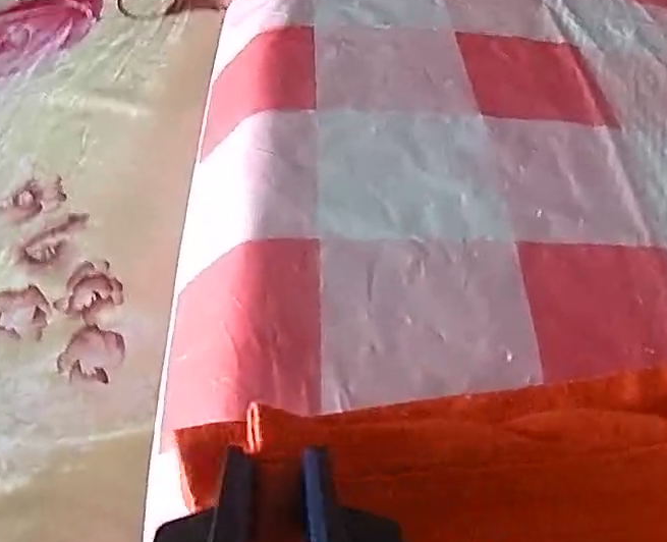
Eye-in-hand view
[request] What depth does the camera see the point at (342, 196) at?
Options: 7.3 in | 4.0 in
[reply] 7.3 in
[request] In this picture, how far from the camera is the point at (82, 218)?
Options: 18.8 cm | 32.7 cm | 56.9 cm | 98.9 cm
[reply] 32.7 cm
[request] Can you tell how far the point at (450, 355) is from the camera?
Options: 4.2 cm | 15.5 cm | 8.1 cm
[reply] 15.5 cm
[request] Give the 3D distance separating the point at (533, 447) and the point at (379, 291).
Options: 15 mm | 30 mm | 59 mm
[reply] 59 mm
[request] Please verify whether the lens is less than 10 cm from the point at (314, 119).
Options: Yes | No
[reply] No
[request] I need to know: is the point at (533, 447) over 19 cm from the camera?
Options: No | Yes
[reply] No
